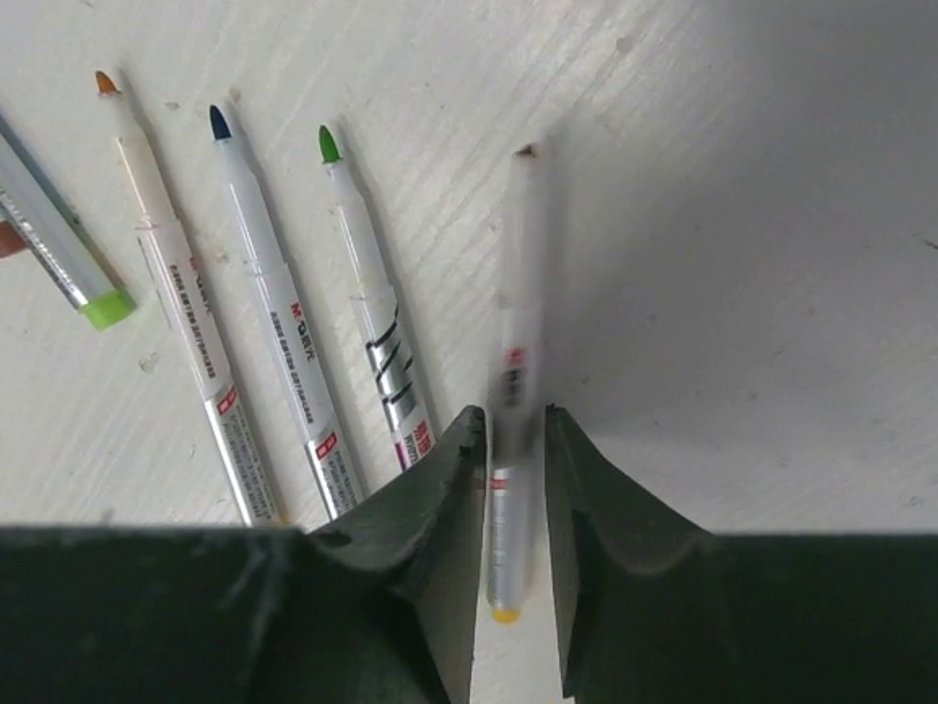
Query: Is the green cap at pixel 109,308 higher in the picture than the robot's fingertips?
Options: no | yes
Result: yes
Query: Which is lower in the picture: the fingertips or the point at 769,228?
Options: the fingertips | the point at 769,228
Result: the fingertips
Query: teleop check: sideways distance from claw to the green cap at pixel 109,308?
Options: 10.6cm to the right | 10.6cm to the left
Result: 10.6cm to the left
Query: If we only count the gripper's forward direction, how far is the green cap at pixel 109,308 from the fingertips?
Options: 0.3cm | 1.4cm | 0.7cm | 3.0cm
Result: 3.0cm
